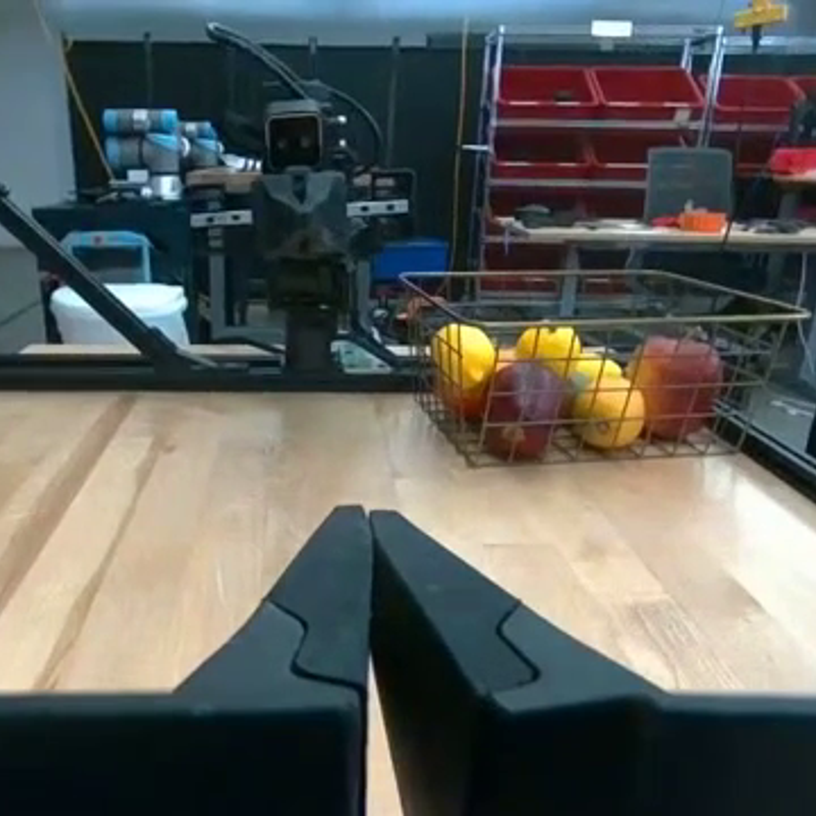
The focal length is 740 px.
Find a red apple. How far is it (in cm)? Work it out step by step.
Position in the image: (674, 366)
Opposite edges: (675, 338), (675, 438)
Apparent size = 438 - 338 = 100 px
Real size: about 8.6 cm
Depth = focal length * real size / apparent size = 740 * 8.6 / 100 = 63.6 cm
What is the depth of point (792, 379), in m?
3.436
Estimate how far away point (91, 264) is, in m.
2.724
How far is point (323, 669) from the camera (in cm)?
6.1
